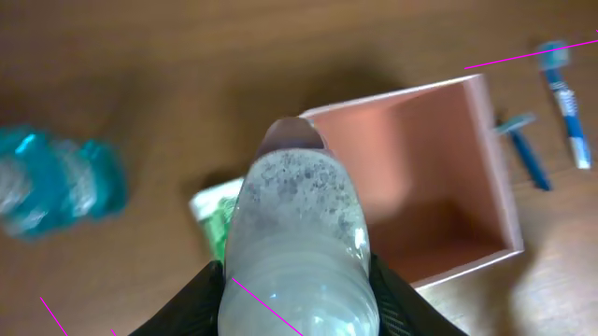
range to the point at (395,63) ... 39.9 cm
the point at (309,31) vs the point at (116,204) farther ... the point at (309,31)
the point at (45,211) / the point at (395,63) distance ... 39.7 cm
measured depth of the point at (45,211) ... 21.6 cm
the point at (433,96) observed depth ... 34.3 cm
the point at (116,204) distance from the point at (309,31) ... 30.1 cm
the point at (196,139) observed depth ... 35.3 cm
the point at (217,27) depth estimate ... 36.3 cm
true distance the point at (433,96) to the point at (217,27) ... 26.7 cm
